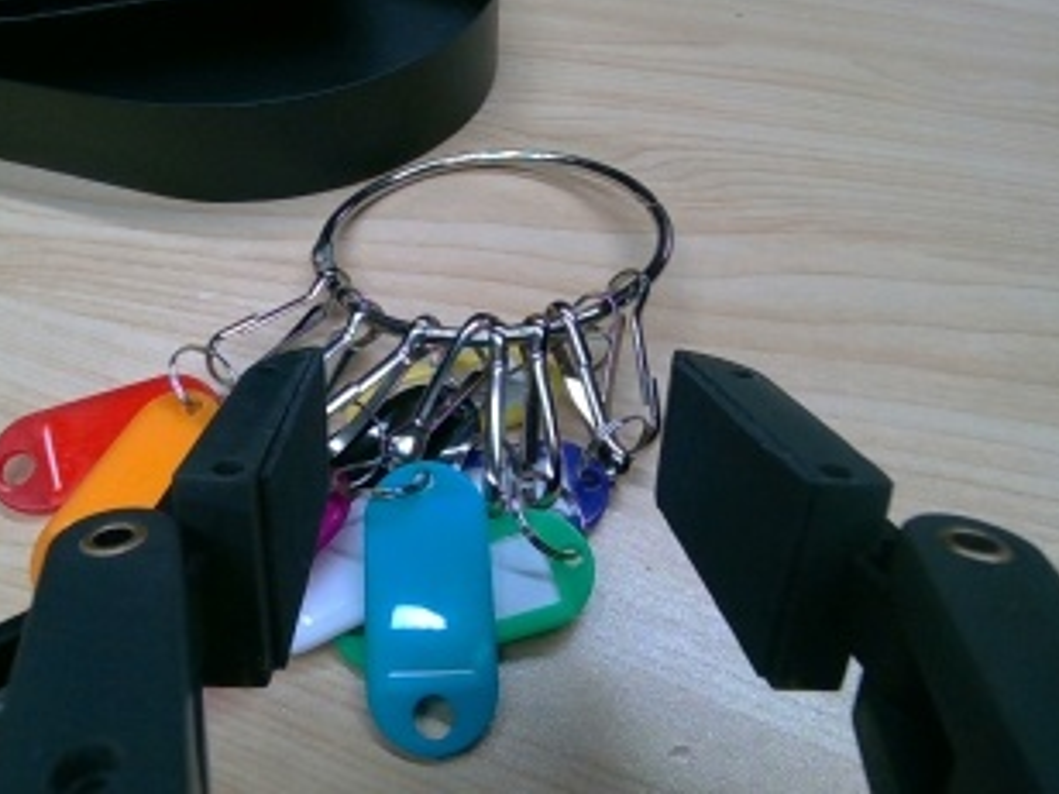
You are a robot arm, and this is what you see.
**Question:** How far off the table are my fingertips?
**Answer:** The tips are 39mm up.

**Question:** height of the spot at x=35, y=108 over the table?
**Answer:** It's 23mm up.

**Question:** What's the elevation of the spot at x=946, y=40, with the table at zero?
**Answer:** Its height is 0mm.

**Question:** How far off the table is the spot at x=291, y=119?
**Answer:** Its height is 25mm.

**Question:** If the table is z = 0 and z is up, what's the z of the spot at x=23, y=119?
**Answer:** Its height is 18mm.

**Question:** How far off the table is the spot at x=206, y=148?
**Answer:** Its height is 18mm.

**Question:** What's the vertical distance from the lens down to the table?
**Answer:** It's 131mm up.

